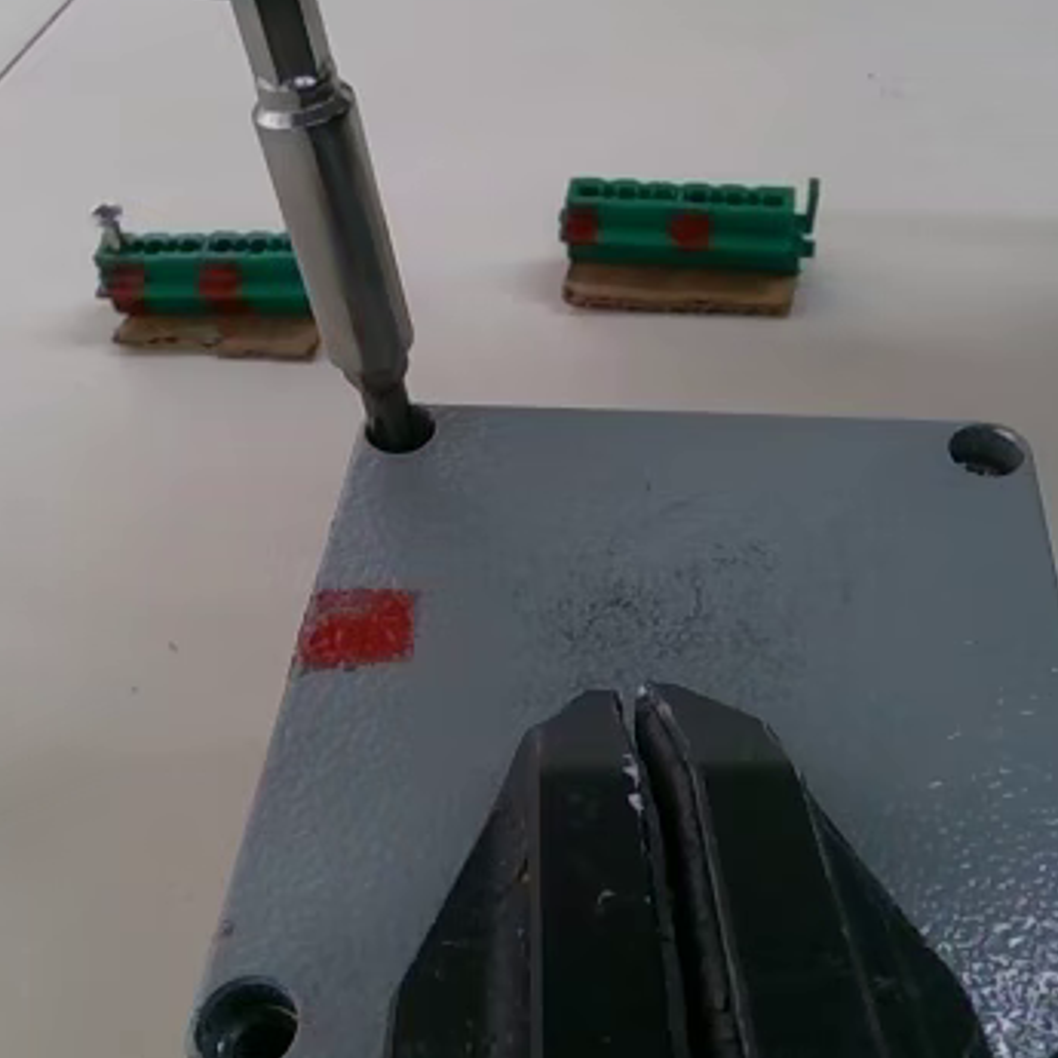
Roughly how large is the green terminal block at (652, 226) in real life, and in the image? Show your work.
Real size ≈ 4.4 cm
Opposite edges: (562, 226), (811, 226)
Apparent size = 811 - 562 = 249 px
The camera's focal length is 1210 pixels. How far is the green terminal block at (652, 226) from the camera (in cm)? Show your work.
Depth = focal length · real size / apparent size = 1210 · 4.4 / 249 = 21.4 cm
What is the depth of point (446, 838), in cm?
10.0
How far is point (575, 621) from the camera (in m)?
0.115
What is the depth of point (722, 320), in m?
0.218
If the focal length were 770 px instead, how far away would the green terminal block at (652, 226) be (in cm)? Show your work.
Depth = focal length · real size / apparent size = 770 · 4.4 / 249 = 13.6 cm
